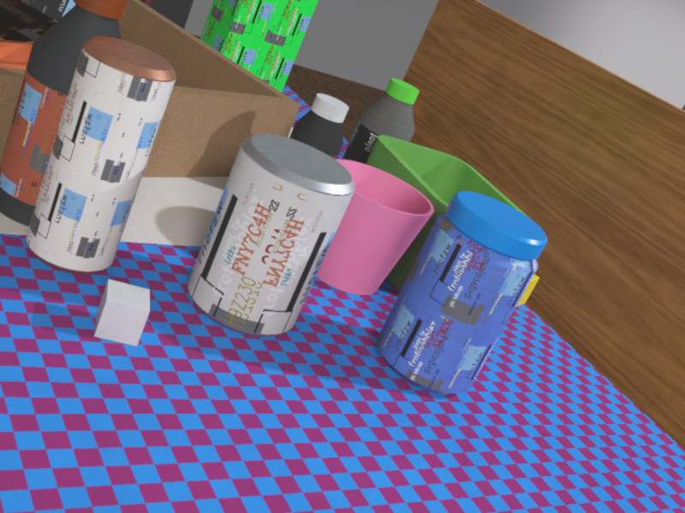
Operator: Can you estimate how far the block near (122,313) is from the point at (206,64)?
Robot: About 0.428 metres
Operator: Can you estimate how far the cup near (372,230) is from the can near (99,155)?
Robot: About 0.214 metres
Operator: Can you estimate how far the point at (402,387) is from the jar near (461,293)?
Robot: About 0.075 metres
